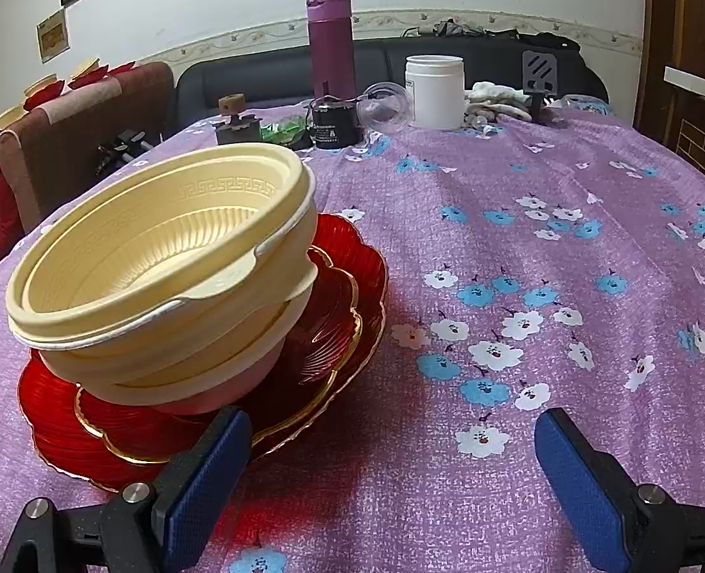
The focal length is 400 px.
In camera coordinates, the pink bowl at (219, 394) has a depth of 14.0 cm.
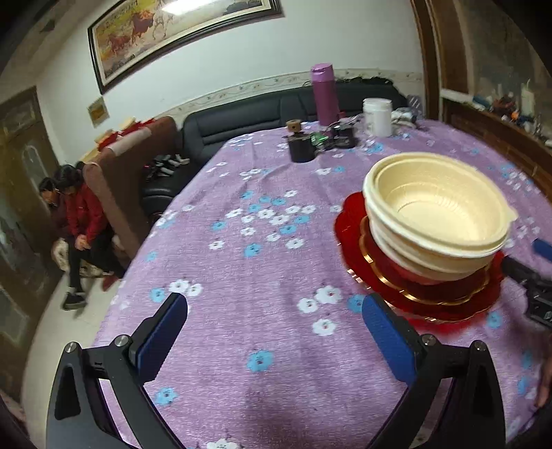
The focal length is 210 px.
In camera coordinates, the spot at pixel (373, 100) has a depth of 47.5 cm.
